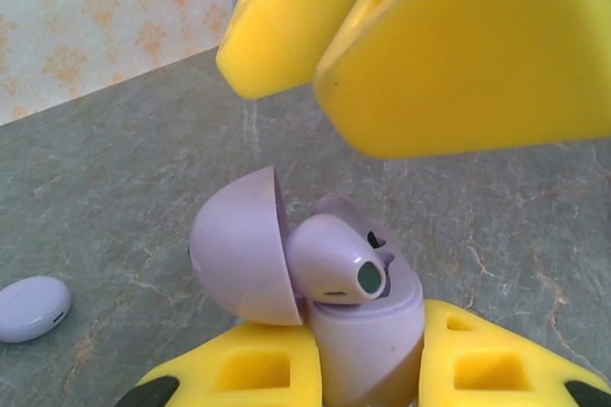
<question>Guess how far the earbud near (335, 267) is from the lens. Roughly is fine.</question>
<answer>7 cm</answer>
<question>3 cm wide hole, the earbud near (335, 267) pass or not
Write 1 for yes and 0 for no.</question>
<answer>1</answer>
